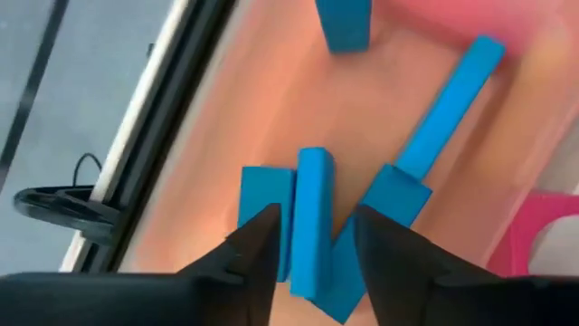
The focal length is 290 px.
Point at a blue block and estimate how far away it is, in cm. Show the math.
Position in the image: (314, 184)
Edges: (310, 298), (314, 148)
Size in pixels = √((314 - 310)² + (298 - 148)²) = 150 px
Real size ≈ 7.5 cm
Distance from the camera = focal length · real size / size in pixels = 290 · 7.5 / 150 = 14.5 cm
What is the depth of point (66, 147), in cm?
130.5
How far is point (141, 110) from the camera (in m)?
0.19
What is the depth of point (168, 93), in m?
0.18
